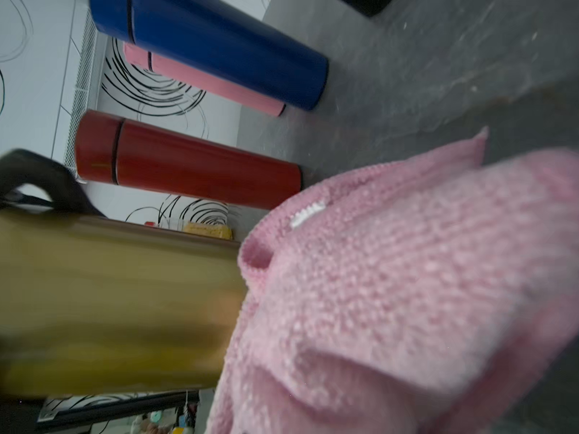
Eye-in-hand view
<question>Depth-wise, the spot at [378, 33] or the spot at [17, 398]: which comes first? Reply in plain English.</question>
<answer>The spot at [17, 398] is closer to the camera.</answer>
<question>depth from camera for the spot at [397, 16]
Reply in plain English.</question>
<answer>Close to 187 millimeters.</answer>
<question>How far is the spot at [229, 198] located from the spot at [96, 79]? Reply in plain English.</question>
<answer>I get 650 millimeters.</answer>
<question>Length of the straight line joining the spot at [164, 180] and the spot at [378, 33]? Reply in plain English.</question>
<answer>That's roughly 238 millimeters.</answer>
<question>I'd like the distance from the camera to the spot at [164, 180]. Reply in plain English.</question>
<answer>253 millimeters.</answer>
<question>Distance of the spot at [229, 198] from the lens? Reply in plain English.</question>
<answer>About 286 millimeters from the camera.</answer>
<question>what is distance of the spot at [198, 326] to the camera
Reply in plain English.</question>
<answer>Looks like 98 millimeters.</answer>
